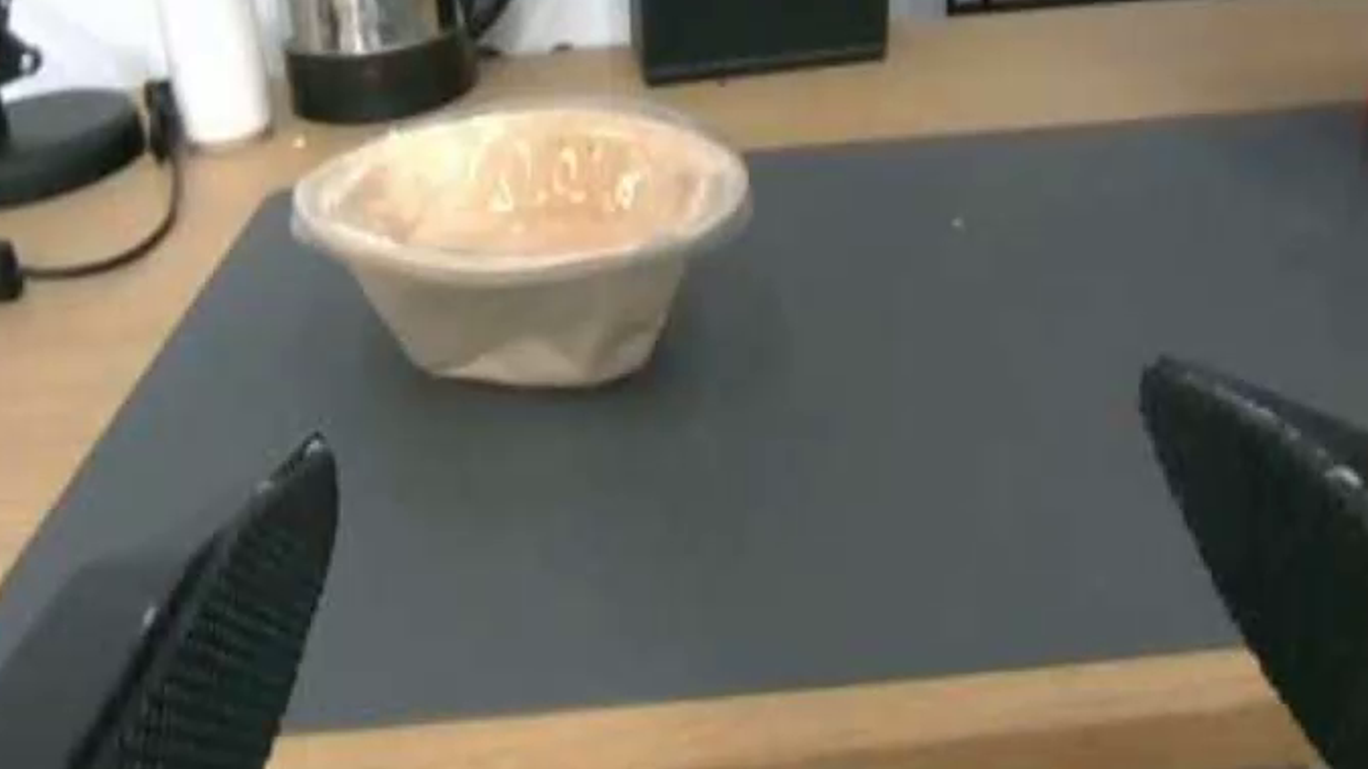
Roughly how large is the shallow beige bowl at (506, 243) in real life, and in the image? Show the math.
Physical span ≈ 16.5 cm
Edge pixels: (305, 243), (713, 243)
Span in pixels = 713 - 305 = 408 px
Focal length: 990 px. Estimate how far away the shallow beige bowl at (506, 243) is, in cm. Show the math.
Distance from the camera = focal length · physical span / span in pixels = 990 · 16.5 / 408 = 40.0 cm
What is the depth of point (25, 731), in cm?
7.7
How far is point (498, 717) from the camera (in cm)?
28.9
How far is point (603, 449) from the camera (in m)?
0.40
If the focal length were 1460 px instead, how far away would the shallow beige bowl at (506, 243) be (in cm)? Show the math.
Distance from the camera = focal length · physical span / span in pixels = 1460 · 16.5 / 408 = 59.0 cm
